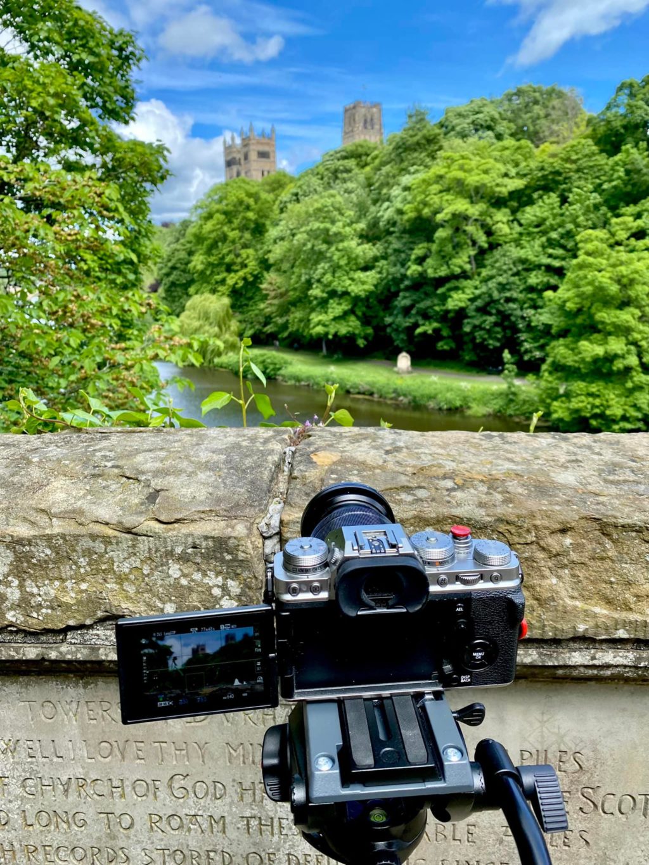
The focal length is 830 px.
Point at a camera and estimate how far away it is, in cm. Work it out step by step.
Location: (338, 618)
Endpoints: (120, 674), (521, 577)
Apparent size = sqrt((521 - 120)^2 + (674 - 577)^2) = 413 px
True size: about 23.6 cm
Distance = focal length * true size / apparent size = 830 * 23.6 / 413 = 47.4 cm
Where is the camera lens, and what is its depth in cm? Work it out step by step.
Location: (345, 509)
Endpoints: (302, 517), (386, 502)
Apparent size = sqrt((386 - 302)^2 + (517 - 502)^2) = 85 px
True size: about 5.0 cm
Distance = focal length * true size / apparent size = 830 * 5.0 / 85 = 48.8 cm
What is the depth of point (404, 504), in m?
0.522
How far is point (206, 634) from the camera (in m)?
0.477
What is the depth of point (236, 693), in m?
0.481
